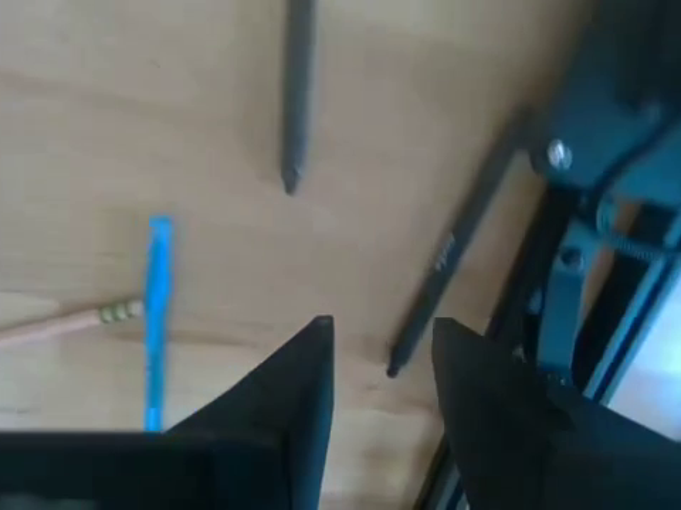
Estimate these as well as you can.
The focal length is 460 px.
distance from the spot at pixel [71, 424] to the wood-coloured pencil @ [2, 342]?
a: 4 cm
b: 6 cm
c: 8 cm
d: 3 cm
Answer:
b
What depth would a depth sensor at the camera report for the wood-coloured pencil @ [2, 342]?
a: 21 cm
b: 15 cm
c: 11 cm
d: 30 cm
Answer:
a
Measure how much further back the blue pen @ [156, 319] is relative to the spot at pixel [277, 53].
a: 2 cm
b: 4 cm
Answer:
b
What depth does the camera see the dark pen @ [298, 92] at?
a: 62 cm
b: 18 cm
c: 10 cm
d: 34 cm
Answer:
b
distance camera the spot at pixel [81, 126]
a: 9 cm
b: 18 cm
Answer:
b
I want to know how far the spot at pixel [319, 340] is from the camera.
a: 13 cm
b: 9 cm
Answer:
b
Let me know the depth of the spot at pixel [654, 224].
a: 20 cm
b: 39 cm
Answer:
a
